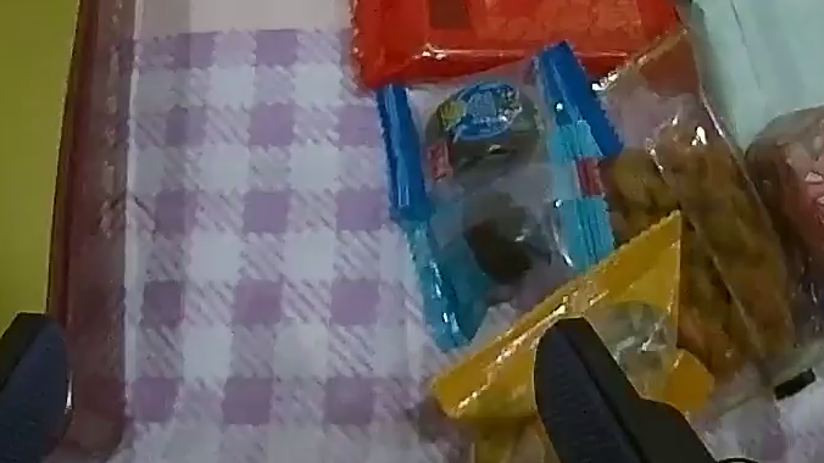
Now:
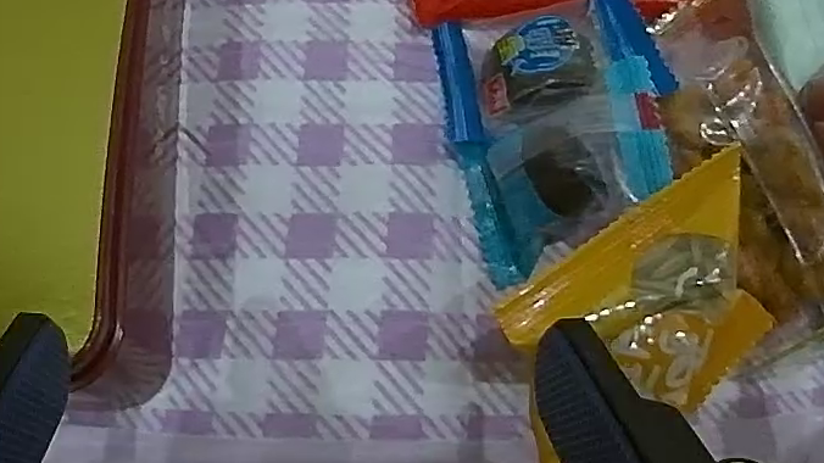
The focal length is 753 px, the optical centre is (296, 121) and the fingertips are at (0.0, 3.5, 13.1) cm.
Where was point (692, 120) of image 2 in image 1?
[637, 182]
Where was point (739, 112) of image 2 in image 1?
[684, 172]
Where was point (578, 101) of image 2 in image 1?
[519, 168]
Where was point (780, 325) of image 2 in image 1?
[724, 383]
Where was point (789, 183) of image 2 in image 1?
[734, 243]
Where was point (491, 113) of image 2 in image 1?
[435, 179]
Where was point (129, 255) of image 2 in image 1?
[78, 319]
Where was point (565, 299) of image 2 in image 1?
[510, 363]
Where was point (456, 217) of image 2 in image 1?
[400, 282]
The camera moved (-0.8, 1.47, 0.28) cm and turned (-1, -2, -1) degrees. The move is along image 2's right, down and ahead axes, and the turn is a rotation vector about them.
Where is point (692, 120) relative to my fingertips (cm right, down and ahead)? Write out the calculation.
Match in image 1: (637, 182)
Lens distortion: too large to triangulate
Estimated depth ≈ 17.7 cm
Right of the camera ≈ 10.3 cm
Down from the camera ≈ 0.0 cm
Offset = (right, down, depth) − fingertips = (10.3, 0.0, 17.7) − (0.0, 3.5, 13.1) = (10.3, -3.5, 4.6) cm
Between the fingers? no
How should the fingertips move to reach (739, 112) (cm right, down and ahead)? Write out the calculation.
Match in image 1: (684, 172)
Lens distortion: too large to triangulate
Estimated depth ≈ 17.4 cm
Right of the camera ≈ 11.7 cm
Down from the camera ≈ -0.2 cm
Offset = (right, down, depth) − fingertips = (11.7, -0.2, 17.4) − (0.0, 3.5, 13.1) = (11.7, -3.7, 4.3) cm
Between the fingers? no
